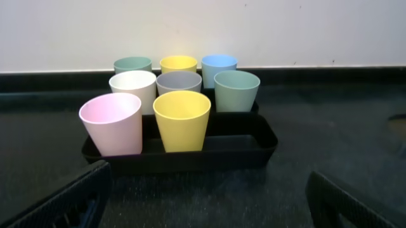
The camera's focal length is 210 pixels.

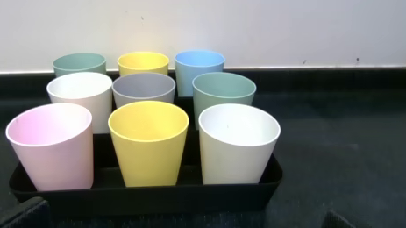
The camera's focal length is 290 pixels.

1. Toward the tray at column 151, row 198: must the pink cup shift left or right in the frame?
right
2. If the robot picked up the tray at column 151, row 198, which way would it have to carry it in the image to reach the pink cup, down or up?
up
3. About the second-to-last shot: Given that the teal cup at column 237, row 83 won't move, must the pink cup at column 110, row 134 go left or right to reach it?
right
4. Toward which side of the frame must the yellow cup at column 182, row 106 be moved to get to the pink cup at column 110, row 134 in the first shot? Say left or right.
left
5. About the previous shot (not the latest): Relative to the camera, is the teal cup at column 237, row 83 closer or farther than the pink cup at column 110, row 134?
farther
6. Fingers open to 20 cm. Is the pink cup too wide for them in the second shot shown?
no
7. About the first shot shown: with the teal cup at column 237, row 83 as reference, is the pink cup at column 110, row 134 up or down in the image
down
